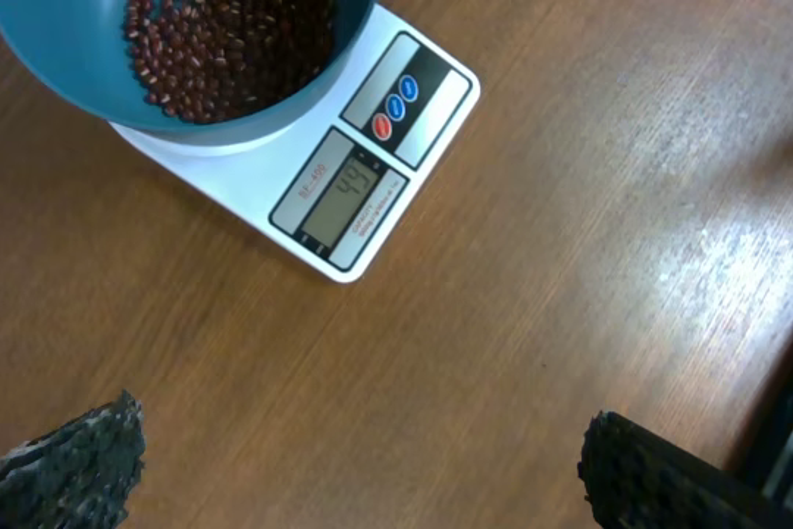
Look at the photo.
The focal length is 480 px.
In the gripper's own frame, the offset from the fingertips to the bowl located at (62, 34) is 0.146 m left, 0.072 m up and 0.177 m forward.
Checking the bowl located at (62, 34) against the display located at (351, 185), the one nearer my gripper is the display.
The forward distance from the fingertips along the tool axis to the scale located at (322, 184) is 0.198 m.
